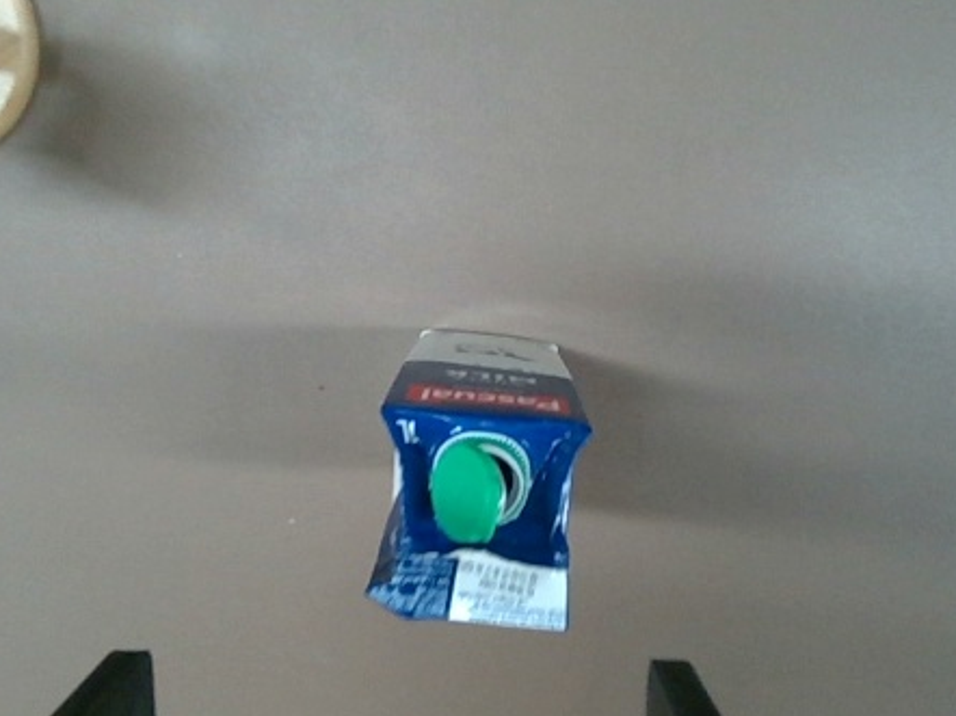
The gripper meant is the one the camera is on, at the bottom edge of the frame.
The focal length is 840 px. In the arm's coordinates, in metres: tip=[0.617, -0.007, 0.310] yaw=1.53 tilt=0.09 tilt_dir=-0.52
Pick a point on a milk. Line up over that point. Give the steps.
Milk: pixel (481, 496)
Going straight down, the gripper lands at: (436, 524)
Offset right in the picture ~ 0.015 m
Offset up in the picture ~ 0.010 m
Picture right, in the arm's axes = (cos(yaw), sin(yaw)) = (cos(1.53), sin(1.53)) = (0.041, 0.999)
Picture up, in the arm's axes = (-sin(yaw), cos(yaw)) = (-0.999, 0.041)
Move = offset right * picture right + offset up * picture up = 0.015 * (0.041, 0.999) + 0.010 * (-0.999, 0.041) = (-0.009, 0.015) m
New position = tip + move = (0.617, -0.007) + (-0.009, 0.015) = (0.608, 0.008) m
Distance to move = sqrt((-0.009)**2 + 0.015**2) = 0.017 m
Lined up before the move (within 0.02 m)? 0.017 < 0.02, so yes
